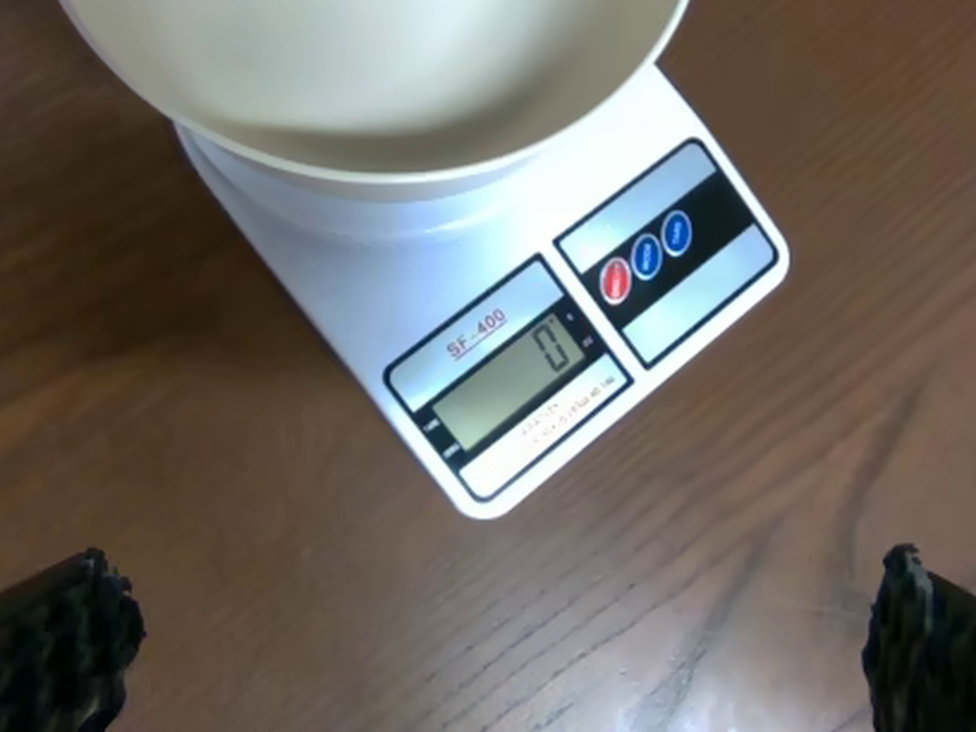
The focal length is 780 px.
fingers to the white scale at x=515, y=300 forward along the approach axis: 17 cm
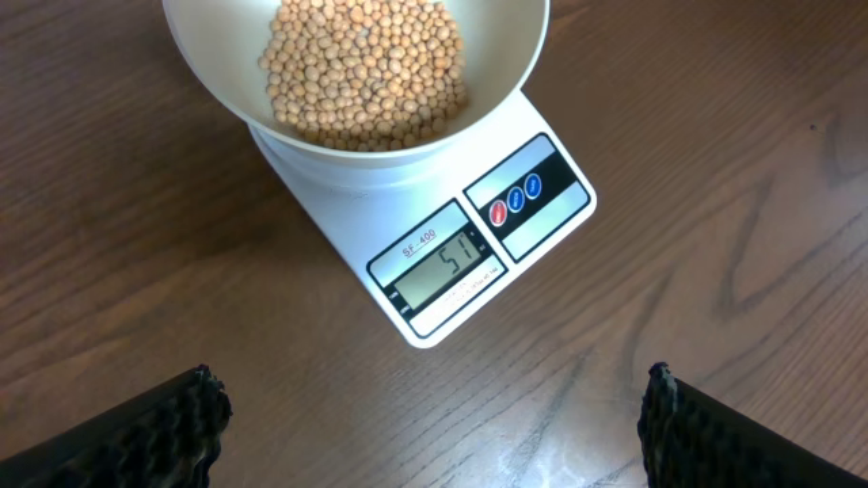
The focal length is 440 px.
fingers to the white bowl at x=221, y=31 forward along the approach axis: 17 cm
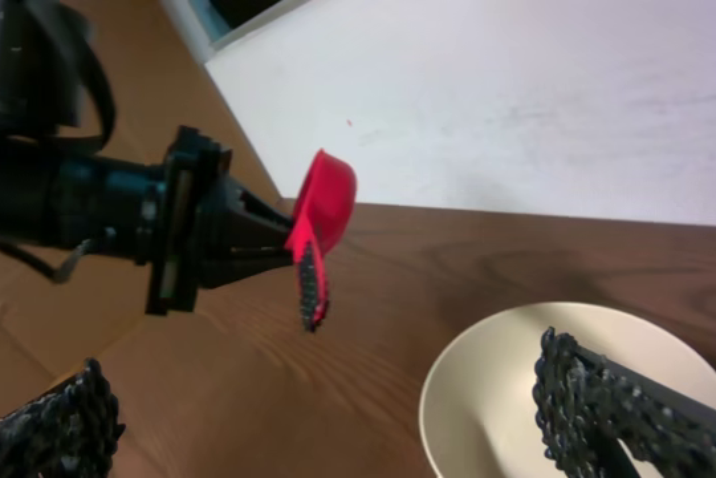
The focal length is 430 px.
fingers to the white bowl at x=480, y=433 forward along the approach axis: 16 cm
